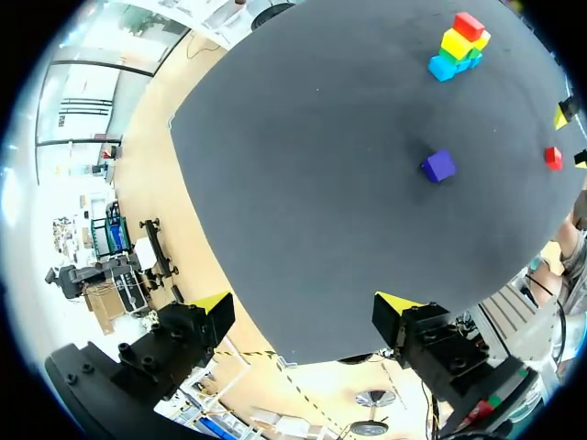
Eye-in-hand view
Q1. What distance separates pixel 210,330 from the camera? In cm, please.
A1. 7.4 centimetres.

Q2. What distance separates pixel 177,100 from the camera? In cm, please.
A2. 142.7 centimetres.

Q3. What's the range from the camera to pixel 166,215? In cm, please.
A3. 165.1 centimetres.

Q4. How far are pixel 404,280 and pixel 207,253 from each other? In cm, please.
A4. 155.0 centimetres.

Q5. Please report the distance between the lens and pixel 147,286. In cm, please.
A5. 223.9 centimetres.

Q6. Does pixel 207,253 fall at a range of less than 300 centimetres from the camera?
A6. Yes.

